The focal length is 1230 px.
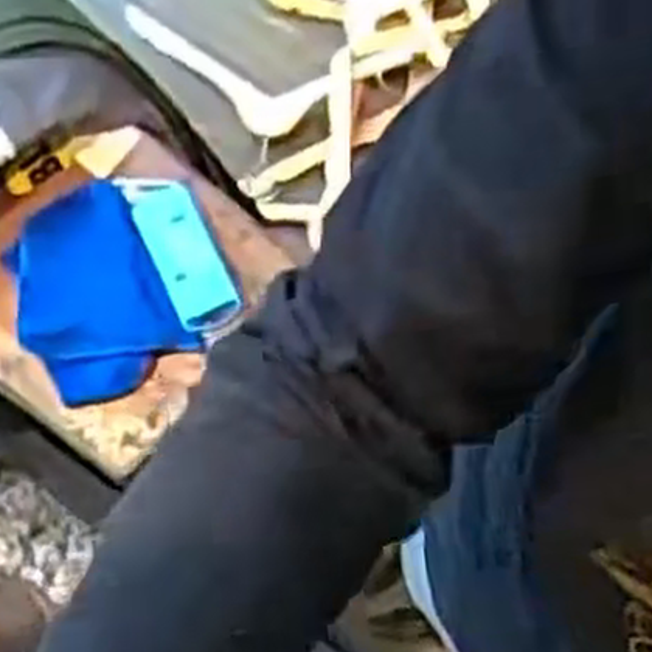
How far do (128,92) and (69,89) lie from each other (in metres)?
0.05

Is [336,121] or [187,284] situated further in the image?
[336,121]

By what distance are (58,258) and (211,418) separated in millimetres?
701

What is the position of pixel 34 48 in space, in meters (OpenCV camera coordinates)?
(-0.243, -0.229, 1.052)

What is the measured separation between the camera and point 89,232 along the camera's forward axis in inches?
41.03

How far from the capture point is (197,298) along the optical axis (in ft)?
3.31

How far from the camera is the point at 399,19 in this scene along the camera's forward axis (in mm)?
1529

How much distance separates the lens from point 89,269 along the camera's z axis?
102.5 cm

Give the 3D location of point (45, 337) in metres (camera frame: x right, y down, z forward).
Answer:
(-0.230, 0.010, 1.011)

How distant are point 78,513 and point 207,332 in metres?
0.46

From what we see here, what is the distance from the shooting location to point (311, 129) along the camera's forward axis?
4.953 feet

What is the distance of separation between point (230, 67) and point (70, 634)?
1239mm

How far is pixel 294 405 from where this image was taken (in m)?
0.35

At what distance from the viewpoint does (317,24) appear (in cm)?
154.0

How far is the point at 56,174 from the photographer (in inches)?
41.74

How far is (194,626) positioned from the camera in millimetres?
351

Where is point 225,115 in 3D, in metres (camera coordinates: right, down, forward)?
(-0.121, -0.250, 1.507)

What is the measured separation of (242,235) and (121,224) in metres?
0.10

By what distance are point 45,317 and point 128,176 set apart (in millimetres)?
143
